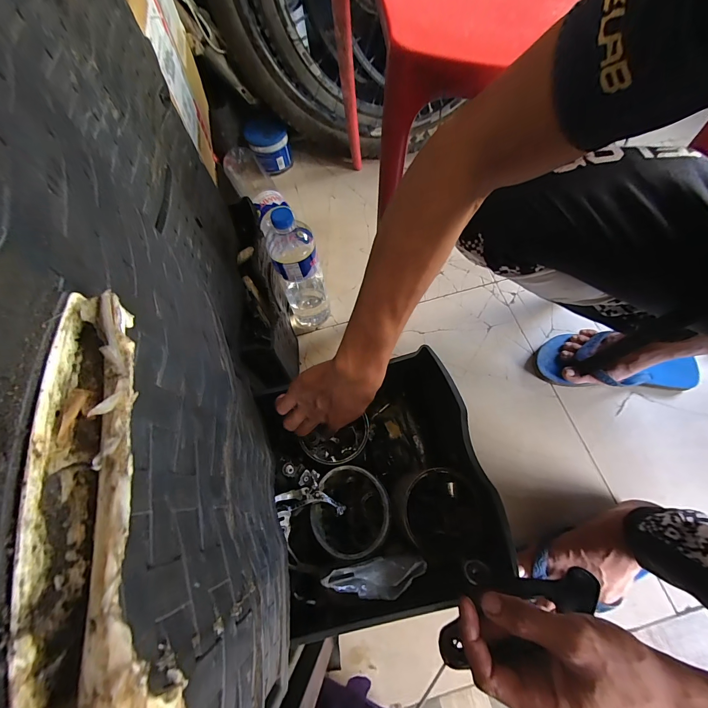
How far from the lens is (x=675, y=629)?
46.6 cm

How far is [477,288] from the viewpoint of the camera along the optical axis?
0.708m

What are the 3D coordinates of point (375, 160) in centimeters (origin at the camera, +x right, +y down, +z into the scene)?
(5.6, -51.4, 87.9)

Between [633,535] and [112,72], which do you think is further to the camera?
[633,535]

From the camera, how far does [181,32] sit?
0.561 m

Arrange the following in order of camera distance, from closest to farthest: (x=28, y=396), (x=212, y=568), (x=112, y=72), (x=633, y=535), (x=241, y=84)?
(x=28, y=396) < (x=212, y=568) < (x=112, y=72) < (x=633, y=535) < (x=241, y=84)

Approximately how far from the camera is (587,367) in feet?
1.825

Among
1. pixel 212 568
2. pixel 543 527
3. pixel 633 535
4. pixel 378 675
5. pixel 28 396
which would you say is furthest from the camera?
pixel 543 527

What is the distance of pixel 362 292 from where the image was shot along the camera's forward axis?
33.8cm

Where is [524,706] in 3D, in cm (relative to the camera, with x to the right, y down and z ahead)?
(11.8, 24.4, 22.9)

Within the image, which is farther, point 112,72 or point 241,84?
point 241,84

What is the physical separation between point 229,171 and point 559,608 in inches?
40.03

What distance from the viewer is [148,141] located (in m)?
0.275

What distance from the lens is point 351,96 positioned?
0.684 m

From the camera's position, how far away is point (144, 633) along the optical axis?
3.74 inches

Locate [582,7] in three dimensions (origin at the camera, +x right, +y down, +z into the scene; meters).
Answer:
(0.141, -0.215, 0.205)

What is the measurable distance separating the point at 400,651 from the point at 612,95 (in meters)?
0.656

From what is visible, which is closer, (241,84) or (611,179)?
(611,179)

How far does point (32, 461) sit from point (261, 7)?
93.7cm

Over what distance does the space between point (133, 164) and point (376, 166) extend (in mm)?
754

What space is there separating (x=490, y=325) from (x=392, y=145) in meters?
0.429

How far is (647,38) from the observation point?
0.178 meters

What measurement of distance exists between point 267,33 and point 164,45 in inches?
13.31
